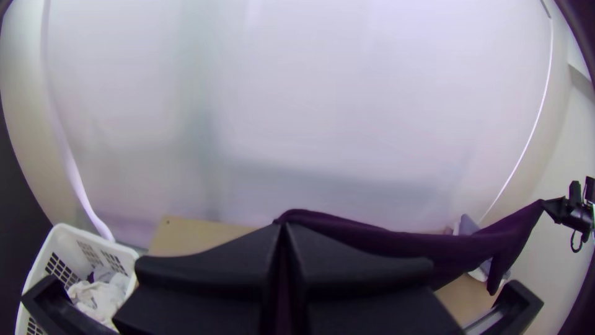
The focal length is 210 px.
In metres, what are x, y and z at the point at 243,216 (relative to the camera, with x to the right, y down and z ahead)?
(-0.120, 0.136, 0.636)

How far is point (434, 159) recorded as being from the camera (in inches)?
21.49

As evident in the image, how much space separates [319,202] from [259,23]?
49.1 cm

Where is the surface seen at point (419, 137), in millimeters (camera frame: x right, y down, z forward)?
(381, -95, 501)

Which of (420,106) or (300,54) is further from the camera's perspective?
(420,106)

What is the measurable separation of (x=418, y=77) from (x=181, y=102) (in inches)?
21.62

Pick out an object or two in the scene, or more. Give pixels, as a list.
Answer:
- shirt (383, 242)

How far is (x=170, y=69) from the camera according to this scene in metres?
0.365

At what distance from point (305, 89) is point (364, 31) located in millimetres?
179

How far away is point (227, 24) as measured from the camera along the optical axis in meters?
0.326

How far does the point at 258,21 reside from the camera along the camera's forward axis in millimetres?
328

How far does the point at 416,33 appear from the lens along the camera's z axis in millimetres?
331

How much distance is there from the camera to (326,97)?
43.9 cm

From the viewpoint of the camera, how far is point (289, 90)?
42.5cm

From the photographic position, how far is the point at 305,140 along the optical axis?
0.503 meters

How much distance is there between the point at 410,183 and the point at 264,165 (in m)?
0.458

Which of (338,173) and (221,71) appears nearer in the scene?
(221,71)

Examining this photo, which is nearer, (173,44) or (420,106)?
(173,44)
